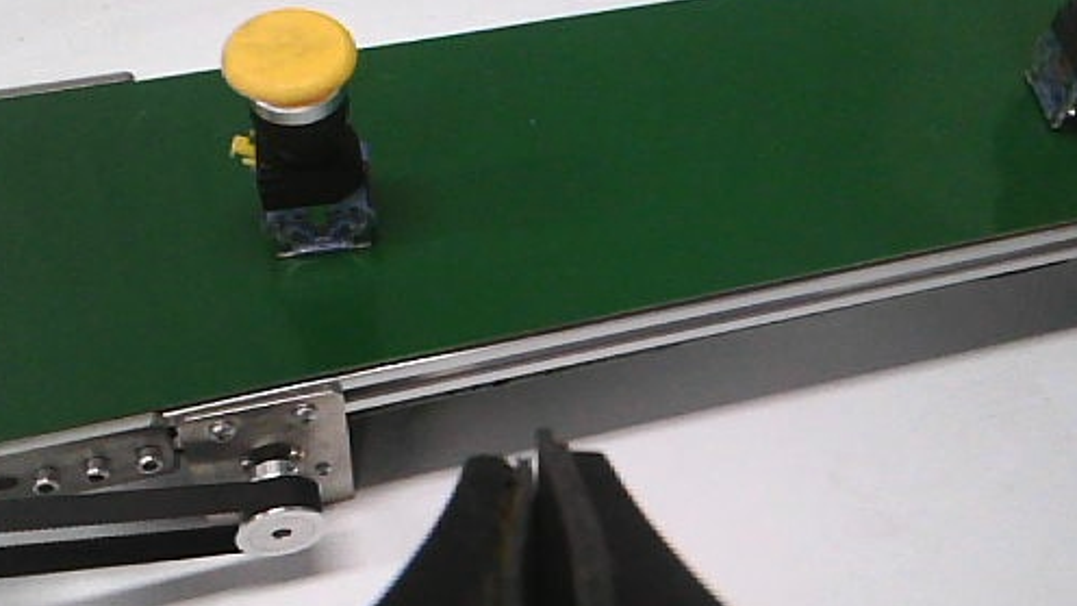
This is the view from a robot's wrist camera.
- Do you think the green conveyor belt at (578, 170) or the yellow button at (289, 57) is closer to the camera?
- The yellow button.
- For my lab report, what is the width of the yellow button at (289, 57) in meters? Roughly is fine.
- 0.04 m.
